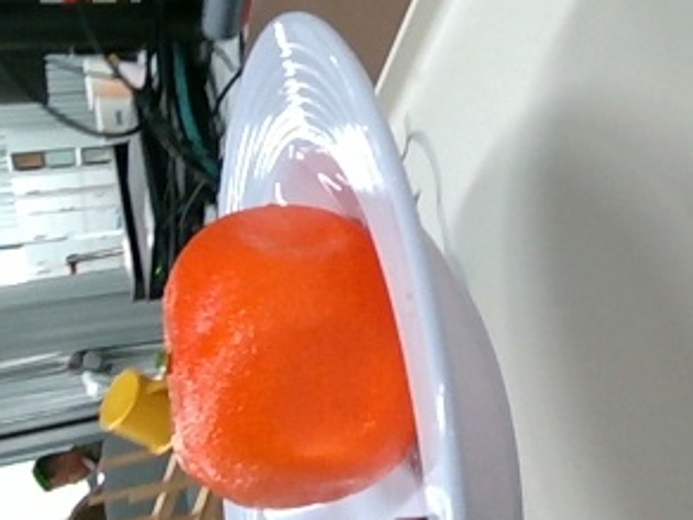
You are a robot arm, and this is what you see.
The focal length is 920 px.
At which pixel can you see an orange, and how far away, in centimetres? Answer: (285, 354), 21.2 centimetres
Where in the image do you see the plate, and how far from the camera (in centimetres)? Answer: (442, 328), 15.0 centimetres
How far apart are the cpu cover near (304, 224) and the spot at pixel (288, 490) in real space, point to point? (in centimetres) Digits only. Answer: Not in the image
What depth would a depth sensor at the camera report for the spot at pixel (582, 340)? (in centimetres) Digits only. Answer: 27.6
